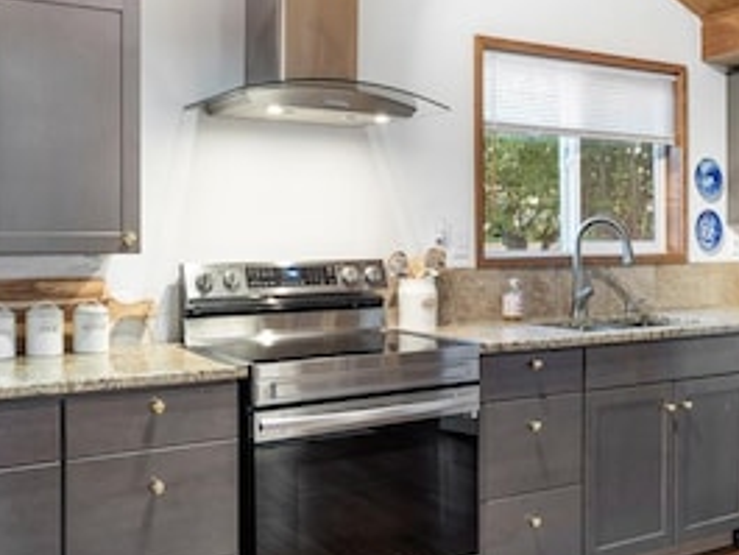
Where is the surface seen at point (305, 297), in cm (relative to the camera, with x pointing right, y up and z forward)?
(-22, -7, 324)

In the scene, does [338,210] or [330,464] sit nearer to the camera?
[330,464]

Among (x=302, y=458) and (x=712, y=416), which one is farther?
(x=712, y=416)

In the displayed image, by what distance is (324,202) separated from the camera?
3367mm

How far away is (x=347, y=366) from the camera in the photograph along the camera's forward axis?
8.70 feet

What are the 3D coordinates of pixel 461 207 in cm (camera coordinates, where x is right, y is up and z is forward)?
(38, 28, 366)

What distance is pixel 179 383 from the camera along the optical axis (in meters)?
2.44

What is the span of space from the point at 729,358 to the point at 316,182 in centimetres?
177

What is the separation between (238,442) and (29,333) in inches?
28.8

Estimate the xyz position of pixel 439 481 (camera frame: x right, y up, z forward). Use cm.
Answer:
(22, -64, 286)

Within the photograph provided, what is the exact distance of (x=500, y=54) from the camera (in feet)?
12.5

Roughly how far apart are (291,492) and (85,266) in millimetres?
993

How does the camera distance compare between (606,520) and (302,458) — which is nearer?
(302,458)

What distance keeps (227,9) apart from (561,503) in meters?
2.07

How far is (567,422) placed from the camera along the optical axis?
3159mm

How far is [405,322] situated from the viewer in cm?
343

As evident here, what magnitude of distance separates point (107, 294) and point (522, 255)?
176 cm

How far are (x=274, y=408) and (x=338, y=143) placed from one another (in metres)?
1.22

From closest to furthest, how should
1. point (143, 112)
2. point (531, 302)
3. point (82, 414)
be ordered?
point (82, 414) < point (143, 112) < point (531, 302)

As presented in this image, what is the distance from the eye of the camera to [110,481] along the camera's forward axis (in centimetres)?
237

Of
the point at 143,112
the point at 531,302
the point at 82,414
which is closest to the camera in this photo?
the point at 82,414

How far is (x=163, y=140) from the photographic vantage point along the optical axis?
3047mm

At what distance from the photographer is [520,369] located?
3.05m
